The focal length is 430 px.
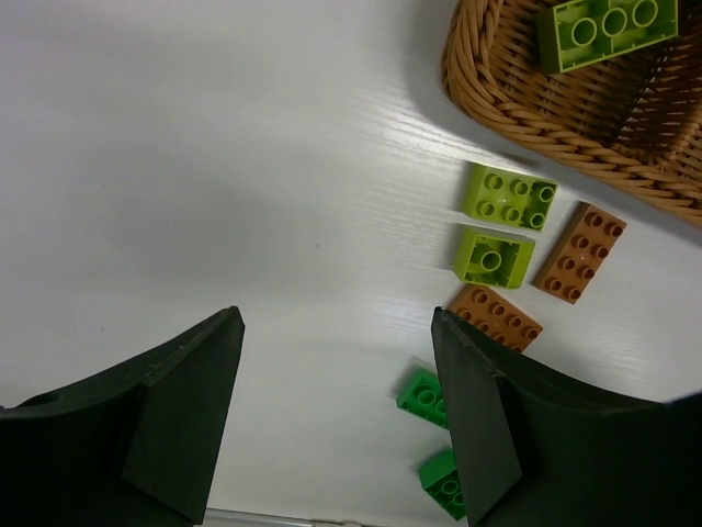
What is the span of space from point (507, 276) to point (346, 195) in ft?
0.368

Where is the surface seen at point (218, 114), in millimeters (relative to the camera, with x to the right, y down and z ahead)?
(-77, -84, 241)

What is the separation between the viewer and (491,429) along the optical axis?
0.294ft

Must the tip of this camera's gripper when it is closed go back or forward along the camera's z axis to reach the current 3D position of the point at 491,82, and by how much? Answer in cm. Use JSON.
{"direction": "forward", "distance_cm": 4.3}

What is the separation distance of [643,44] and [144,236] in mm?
295

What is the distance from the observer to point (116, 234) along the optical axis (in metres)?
0.258

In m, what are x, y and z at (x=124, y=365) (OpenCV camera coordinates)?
(-0.051, 0.022, 0.095)

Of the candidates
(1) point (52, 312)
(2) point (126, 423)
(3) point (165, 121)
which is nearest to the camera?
(2) point (126, 423)

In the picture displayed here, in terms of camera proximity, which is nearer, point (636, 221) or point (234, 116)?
point (234, 116)

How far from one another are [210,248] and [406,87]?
152 mm

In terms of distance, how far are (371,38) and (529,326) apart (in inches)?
8.22

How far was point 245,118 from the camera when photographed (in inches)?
9.58

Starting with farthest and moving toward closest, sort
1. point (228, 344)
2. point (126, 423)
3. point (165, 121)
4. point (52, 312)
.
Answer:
point (52, 312) > point (165, 121) > point (228, 344) > point (126, 423)

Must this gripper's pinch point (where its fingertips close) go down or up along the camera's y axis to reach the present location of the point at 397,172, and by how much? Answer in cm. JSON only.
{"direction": "up", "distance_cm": 7.4}

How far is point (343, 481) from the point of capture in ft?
1.107

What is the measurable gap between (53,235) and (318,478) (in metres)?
0.252

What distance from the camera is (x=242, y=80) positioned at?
23.7 cm

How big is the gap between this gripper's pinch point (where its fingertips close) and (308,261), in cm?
12.9

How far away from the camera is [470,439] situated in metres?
0.106

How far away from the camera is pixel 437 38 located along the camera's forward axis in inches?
9.37

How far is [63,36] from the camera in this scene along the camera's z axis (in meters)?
0.222

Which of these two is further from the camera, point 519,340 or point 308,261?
point 519,340

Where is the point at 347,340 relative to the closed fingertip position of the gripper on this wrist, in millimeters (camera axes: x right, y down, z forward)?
(1, 34, 147)

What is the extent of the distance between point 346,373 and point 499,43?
0.748 feet

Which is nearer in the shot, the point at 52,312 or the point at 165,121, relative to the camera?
the point at 165,121

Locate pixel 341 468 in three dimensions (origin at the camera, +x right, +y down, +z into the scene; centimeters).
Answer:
(-1.0, 15.8, 33.3)

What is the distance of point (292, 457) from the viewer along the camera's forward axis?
32.5 centimetres
